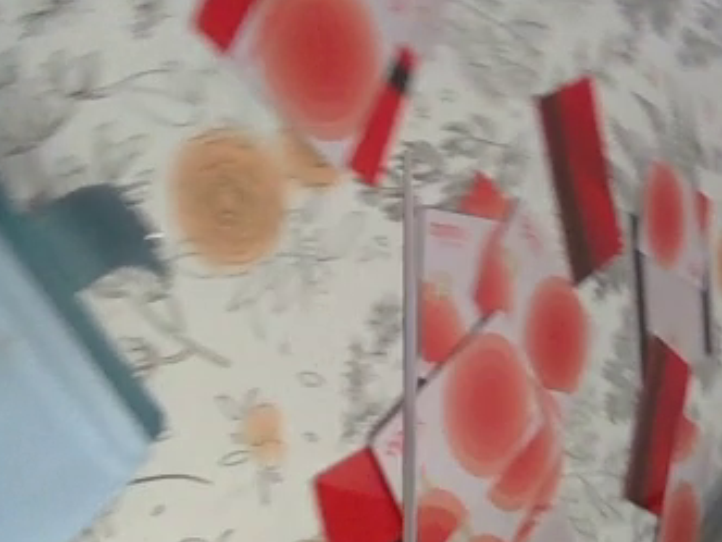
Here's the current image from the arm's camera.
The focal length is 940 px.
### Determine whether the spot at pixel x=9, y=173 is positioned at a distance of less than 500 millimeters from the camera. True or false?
True

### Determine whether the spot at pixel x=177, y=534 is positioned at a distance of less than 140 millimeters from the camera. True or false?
False

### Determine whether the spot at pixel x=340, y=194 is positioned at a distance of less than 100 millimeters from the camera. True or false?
False

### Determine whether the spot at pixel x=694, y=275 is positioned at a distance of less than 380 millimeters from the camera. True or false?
False

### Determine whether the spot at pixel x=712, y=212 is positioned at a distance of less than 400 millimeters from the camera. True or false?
False

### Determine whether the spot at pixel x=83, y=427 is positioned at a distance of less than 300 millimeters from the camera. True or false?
True

